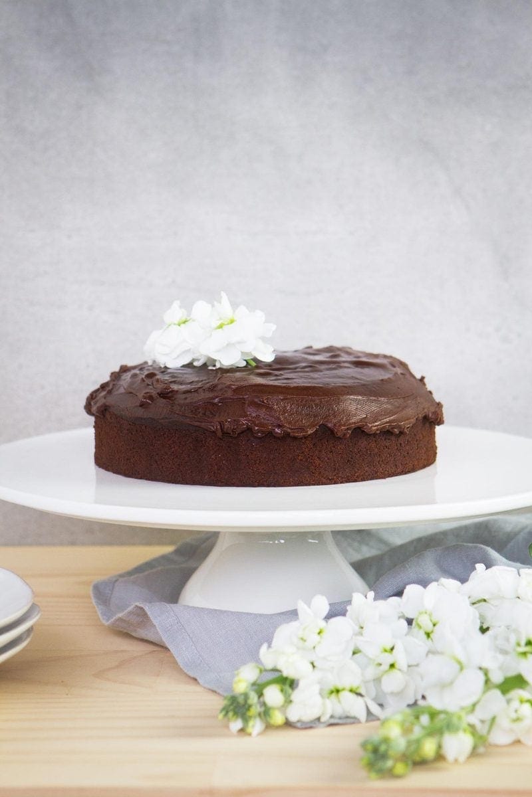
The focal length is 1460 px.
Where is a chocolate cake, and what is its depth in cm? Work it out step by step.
Position in the image: (267, 420)
Edges: (95, 425), (442, 415)
Apparent size = √((442 - 95)² + (425 - 415)²) = 347 px
Real size ≈ 20.3 cm
Distance from the camera = focal length · real size / apparent size = 1460 · 20.3 / 347 = 85.4 cm
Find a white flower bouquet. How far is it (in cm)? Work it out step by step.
Position in the image: (210, 336)
Edges: (146, 341), (273, 330)
Apparent size = √((273 - 146)² + (341 - 330)²) = 127 px
Real size ≈ 7.7 cm
Distance from the camera = focal length · real size / apparent size = 1460 · 7.7 / 127 = 88.5 cm
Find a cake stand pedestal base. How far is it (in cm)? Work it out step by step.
Position in the image: (270, 572)
Edges: (187, 582), (350, 566)
Apparent size = √((350 - 187)² + (582 - 566)²) = 164 px
Real size ≈ 9.6 cm
Distance from the camera = focal length · real size / apparent size = 1460 · 9.6 / 164 = 85.5 cm
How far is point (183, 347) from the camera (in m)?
0.880
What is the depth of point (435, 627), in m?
0.704
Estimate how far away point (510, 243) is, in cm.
110.6
